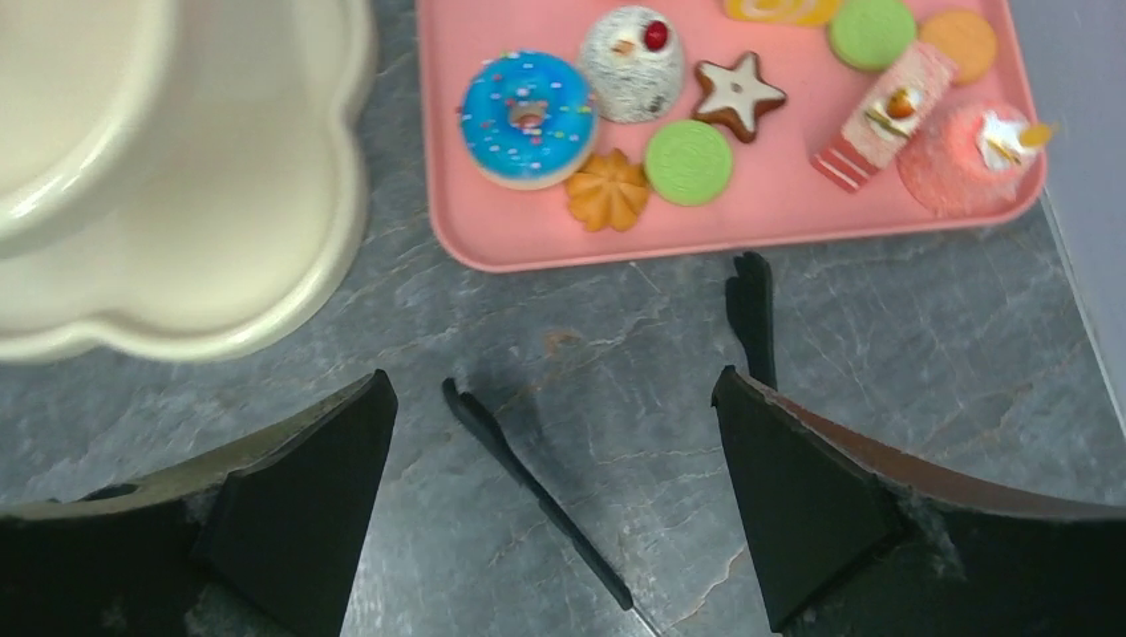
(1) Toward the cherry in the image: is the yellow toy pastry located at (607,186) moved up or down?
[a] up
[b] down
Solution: [a] up
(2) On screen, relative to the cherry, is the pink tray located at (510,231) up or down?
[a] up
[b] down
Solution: [b] down
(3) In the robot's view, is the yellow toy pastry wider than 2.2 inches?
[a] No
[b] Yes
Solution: [a] No
